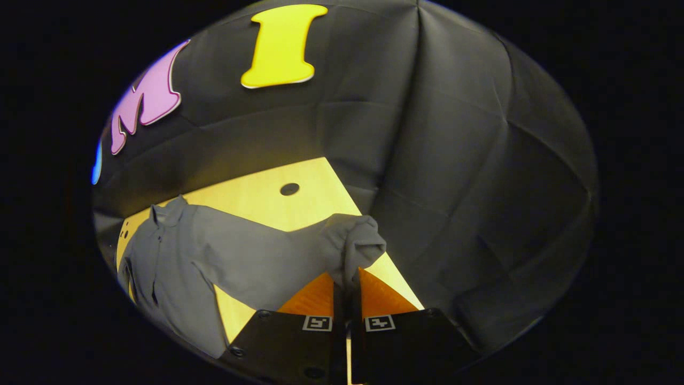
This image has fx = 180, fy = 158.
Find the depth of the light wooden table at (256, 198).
roughly 16.2 inches
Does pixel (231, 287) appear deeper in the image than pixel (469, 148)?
no
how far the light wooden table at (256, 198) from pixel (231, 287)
roughly 10.6 inches
